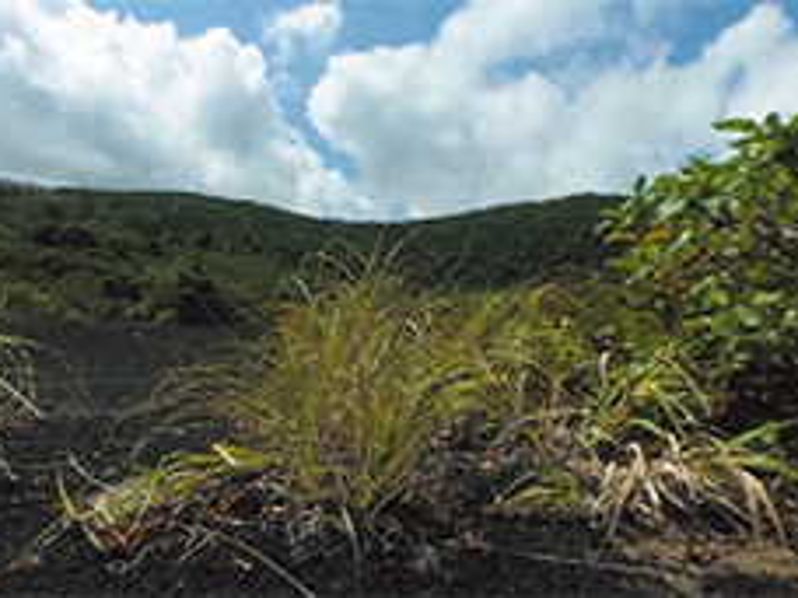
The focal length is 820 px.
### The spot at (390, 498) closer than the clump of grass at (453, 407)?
yes

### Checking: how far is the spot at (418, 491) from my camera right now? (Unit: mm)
roughly 1141 millimetres

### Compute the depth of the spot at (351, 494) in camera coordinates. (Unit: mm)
roughly 1127 millimetres

